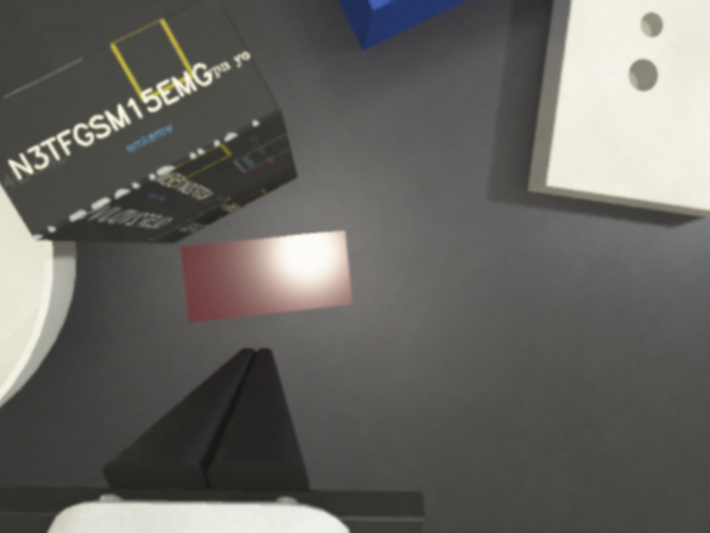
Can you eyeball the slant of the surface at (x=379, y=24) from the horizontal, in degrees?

90

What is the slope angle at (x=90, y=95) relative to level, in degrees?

0

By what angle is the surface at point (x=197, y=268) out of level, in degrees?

0

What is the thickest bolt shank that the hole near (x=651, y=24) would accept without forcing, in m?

0.01

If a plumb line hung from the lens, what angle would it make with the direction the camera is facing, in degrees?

6

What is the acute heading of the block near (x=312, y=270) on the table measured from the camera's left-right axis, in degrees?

6

